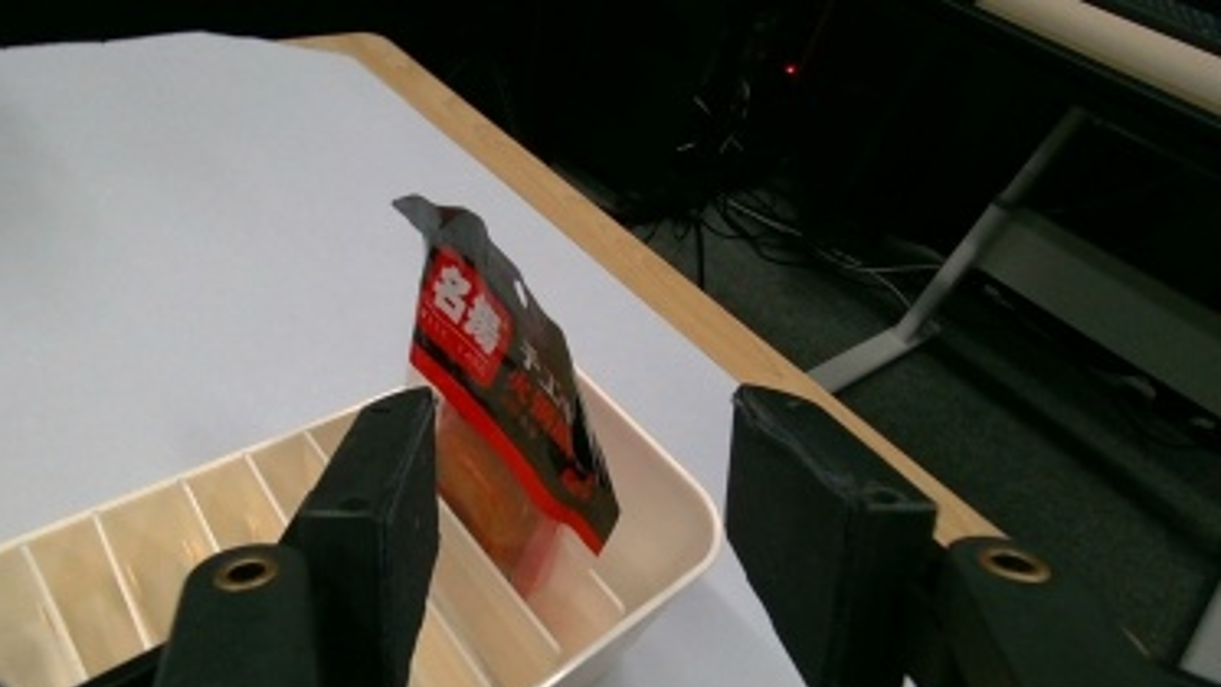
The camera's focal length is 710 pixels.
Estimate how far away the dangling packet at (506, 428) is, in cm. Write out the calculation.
Real size ~ 12.7 cm
Endpoints: (434, 205), (549, 560)
Size in pixels = sqrt((549 - 434)**2 + (560 - 205)**2) = 373 px
Depth = focal length * real size / size in pixels = 710 * 12.7 / 373 = 24.2 cm
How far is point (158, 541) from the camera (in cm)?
26.3
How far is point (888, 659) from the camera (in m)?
0.07
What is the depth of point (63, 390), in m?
0.33
